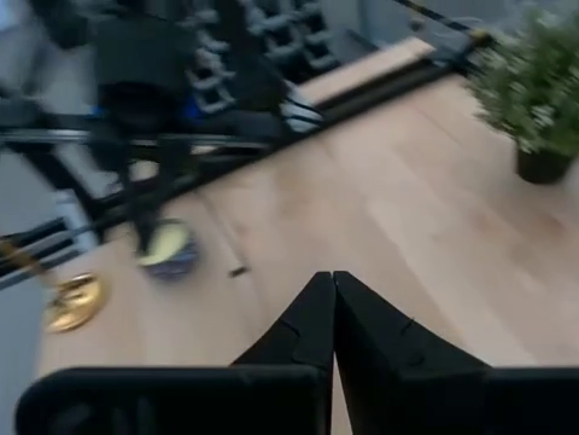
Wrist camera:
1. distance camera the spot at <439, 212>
Around 21.1 inches.
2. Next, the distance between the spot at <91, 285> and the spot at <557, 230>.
Around 21.2 inches.
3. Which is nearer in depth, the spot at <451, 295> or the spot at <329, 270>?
The spot at <451, 295>.
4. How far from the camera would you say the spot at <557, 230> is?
Around 18.5 inches.
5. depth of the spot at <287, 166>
Around 27.4 inches.
